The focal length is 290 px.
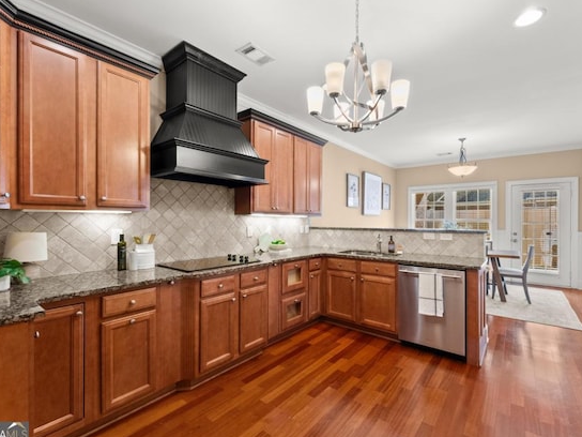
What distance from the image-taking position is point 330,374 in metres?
2.51

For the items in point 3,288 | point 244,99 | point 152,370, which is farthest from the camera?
point 244,99

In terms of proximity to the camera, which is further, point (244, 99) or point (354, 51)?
point (244, 99)

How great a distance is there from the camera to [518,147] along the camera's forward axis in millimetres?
5588

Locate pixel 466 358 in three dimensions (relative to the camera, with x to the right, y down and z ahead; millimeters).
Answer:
(1631, 1288, 2647)

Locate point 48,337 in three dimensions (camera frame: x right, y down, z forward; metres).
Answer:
(-1.32, 0.65, 1.67)

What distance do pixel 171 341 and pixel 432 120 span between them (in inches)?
170

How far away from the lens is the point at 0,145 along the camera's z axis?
1.71 meters

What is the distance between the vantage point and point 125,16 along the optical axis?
218 cm

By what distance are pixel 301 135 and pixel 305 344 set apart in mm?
2546

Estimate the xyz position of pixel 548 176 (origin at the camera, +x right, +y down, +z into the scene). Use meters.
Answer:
(5.10, -0.84, 5.57)

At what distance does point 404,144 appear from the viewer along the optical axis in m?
5.55

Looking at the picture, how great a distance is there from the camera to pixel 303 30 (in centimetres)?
225

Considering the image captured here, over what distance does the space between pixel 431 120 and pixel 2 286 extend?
4848mm

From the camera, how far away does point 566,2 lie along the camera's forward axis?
185 cm

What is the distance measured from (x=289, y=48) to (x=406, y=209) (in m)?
5.91

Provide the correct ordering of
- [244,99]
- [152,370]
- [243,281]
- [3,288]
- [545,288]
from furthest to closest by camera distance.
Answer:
[545,288], [244,99], [243,281], [152,370], [3,288]

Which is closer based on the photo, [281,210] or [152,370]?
[152,370]

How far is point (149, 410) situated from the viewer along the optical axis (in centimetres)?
209

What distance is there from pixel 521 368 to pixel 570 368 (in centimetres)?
43

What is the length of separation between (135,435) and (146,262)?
1.15m

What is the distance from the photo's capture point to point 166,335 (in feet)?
7.20

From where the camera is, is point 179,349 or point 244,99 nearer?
point 179,349
